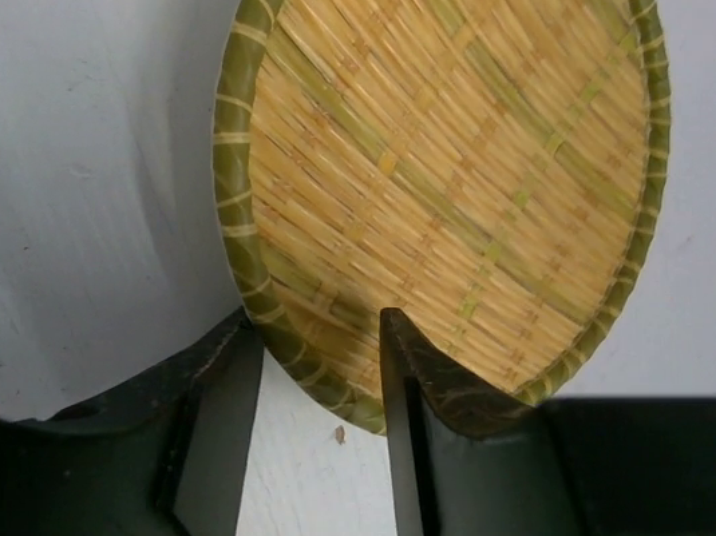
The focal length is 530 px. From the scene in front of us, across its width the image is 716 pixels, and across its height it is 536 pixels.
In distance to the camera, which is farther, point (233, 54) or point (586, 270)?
point (586, 270)

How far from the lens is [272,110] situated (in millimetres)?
125

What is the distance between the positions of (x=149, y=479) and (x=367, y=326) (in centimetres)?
9.7

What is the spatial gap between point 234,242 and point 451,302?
0.08m

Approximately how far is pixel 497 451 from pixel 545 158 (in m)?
0.16

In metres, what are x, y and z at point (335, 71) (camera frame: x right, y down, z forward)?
(-0.006, -0.051, 0.136)

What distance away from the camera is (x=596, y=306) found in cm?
20.4

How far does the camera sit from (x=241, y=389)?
0.374ft

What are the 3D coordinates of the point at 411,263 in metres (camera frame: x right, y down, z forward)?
(0.017, -0.001, 0.165)

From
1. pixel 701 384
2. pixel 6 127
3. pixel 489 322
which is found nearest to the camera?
pixel 6 127

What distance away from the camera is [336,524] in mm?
181

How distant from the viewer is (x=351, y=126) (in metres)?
0.14

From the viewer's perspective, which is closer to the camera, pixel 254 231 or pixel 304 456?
pixel 254 231

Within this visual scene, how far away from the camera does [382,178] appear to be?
6.06 inches

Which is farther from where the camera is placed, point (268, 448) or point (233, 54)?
point (268, 448)

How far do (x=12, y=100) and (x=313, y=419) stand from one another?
119mm

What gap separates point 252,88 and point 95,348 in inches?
2.95

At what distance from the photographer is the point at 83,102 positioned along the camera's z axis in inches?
4.64

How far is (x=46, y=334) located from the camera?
123 mm

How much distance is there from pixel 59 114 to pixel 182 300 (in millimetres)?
53

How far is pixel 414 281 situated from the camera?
16.6cm

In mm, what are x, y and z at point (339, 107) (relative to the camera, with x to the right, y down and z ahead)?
(-5, -43, 140)

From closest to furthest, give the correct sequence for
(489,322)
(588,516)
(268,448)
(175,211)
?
(588,516) < (175,211) < (268,448) < (489,322)
